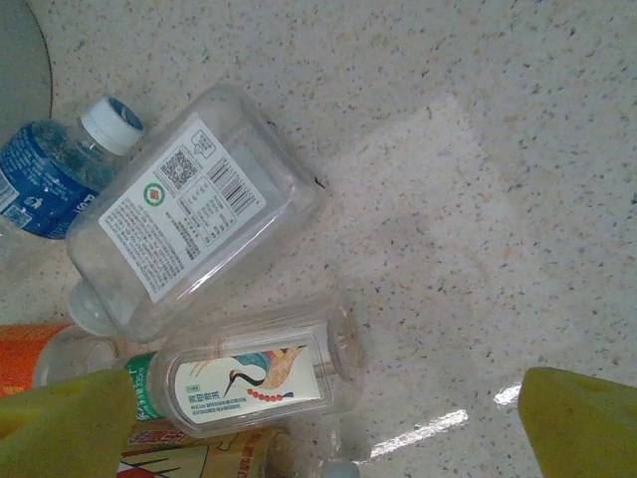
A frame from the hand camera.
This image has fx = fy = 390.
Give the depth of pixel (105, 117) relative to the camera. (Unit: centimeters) 22.4 cm
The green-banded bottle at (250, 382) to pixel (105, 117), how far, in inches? 6.8 in
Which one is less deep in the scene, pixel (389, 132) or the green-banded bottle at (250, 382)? the green-banded bottle at (250, 382)
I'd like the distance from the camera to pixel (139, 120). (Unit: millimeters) 247 mm
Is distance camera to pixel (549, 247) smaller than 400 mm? yes
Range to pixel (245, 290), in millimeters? 255 mm
